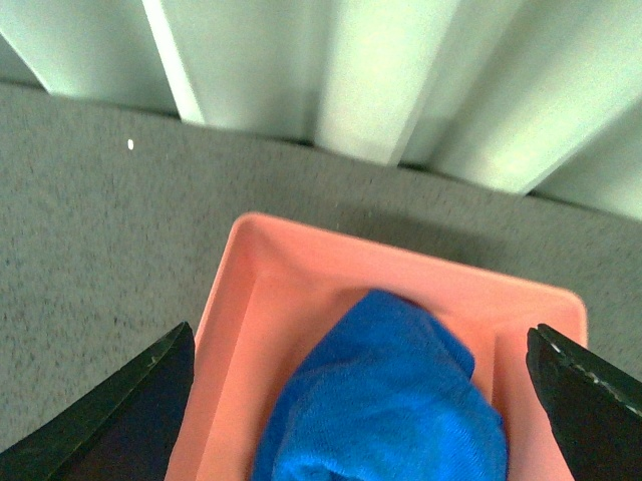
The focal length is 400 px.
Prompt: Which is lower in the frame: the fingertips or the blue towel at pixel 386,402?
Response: The blue towel at pixel 386,402.

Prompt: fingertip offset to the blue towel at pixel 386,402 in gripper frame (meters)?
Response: 0.033 metres to the right, 0.143 metres down, 0.093 metres forward.

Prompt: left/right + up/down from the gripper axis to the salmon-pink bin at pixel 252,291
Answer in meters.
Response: 0.069 metres to the left, 0.140 metres down.

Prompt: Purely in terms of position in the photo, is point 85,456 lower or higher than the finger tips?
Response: Lower.

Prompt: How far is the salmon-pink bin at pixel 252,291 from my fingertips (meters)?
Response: Approximately 0.258 metres.

